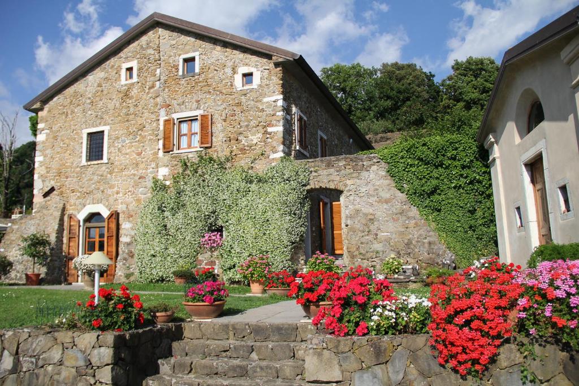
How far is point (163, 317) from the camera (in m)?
6.828
